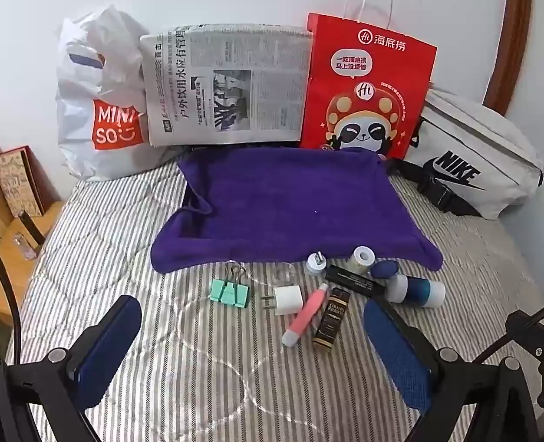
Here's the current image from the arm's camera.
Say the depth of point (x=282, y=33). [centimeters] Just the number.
34
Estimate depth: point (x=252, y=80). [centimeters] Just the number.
39
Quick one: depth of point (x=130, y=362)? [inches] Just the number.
9
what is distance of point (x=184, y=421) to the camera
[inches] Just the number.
8
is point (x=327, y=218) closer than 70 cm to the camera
Yes.
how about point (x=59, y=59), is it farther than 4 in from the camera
Yes.
